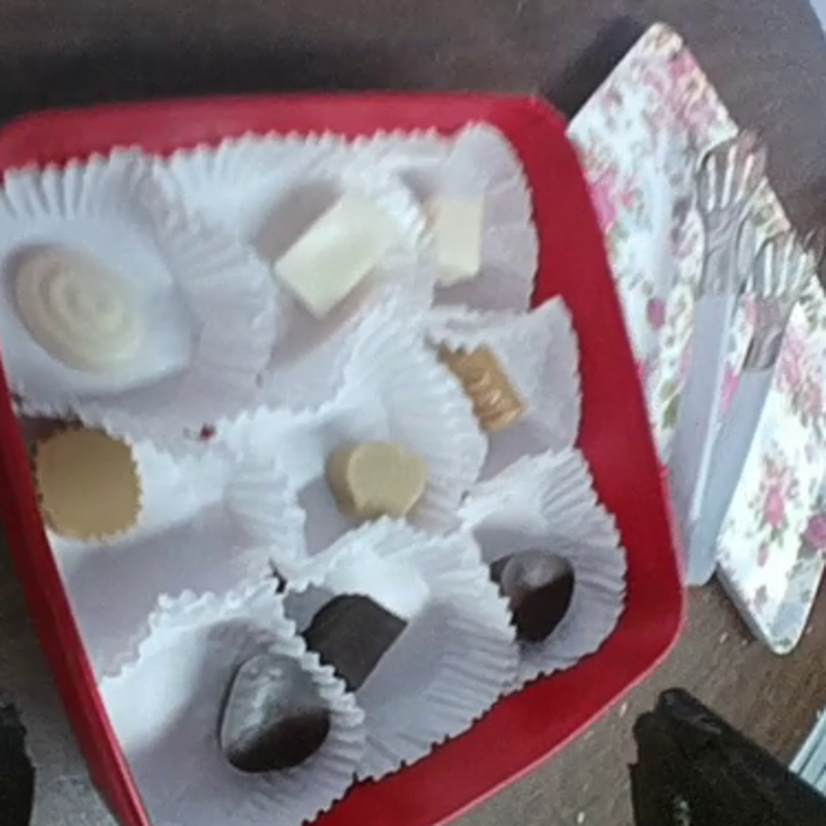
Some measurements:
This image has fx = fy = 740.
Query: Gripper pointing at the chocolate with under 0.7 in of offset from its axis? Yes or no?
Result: no
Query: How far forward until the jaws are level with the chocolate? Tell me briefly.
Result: 4.6 in more.
